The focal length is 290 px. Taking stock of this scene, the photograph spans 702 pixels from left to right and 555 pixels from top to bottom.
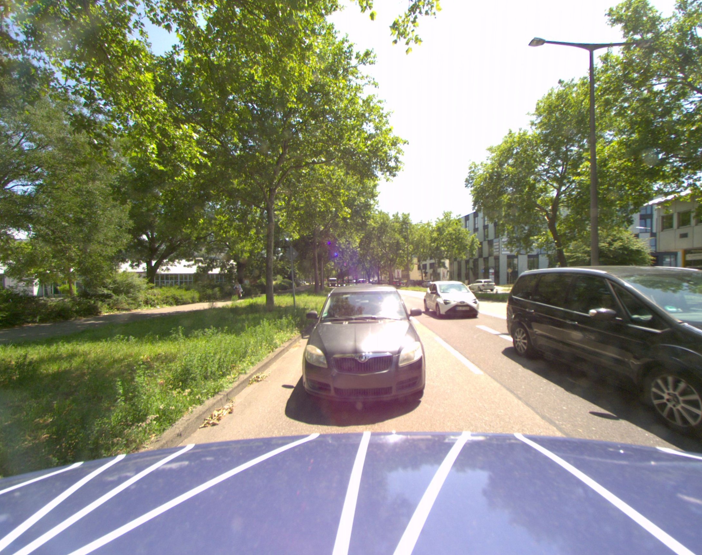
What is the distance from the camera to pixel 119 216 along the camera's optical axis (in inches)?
625

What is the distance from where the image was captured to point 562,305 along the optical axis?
477 centimetres

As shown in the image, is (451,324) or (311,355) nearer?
(311,355)

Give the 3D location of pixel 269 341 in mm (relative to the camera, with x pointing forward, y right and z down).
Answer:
(6680, -1786, 1427)

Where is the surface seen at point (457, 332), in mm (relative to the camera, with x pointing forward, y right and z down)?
(9028, 3391, 1722)

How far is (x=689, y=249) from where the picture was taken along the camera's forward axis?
2489cm

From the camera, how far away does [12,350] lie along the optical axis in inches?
278

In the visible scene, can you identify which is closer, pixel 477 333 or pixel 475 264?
pixel 477 333

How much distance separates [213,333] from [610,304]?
9165 mm

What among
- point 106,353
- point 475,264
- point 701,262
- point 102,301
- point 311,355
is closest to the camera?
point 311,355

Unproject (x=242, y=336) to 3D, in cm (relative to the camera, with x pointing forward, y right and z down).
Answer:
(793, -283, 158)

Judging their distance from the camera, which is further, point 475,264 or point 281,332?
point 475,264

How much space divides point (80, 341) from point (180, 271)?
177 feet

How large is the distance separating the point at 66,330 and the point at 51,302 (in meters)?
4.50

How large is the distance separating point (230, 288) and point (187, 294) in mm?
7241

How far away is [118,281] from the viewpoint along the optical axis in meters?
15.9

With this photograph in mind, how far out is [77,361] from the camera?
6.23 m

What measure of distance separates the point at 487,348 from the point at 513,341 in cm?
113

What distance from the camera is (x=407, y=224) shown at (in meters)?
54.5

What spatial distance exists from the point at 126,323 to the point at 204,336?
6.75m

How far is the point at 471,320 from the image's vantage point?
444 inches

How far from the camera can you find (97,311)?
13.8 m

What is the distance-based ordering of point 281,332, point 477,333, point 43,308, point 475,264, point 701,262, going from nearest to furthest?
point 281,332
point 477,333
point 43,308
point 701,262
point 475,264
